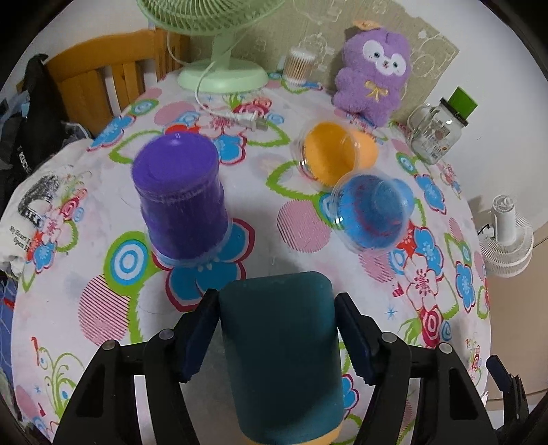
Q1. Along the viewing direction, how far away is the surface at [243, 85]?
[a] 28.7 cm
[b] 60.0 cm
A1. [a] 28.7 cm

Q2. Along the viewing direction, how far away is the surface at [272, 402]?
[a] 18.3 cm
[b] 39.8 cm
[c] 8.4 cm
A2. [c] 8.4 cm

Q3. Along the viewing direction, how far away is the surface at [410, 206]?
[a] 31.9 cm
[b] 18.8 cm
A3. [b] 18.8 cm

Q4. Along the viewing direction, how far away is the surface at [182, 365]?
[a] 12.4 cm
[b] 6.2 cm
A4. [b] 6.2 cm

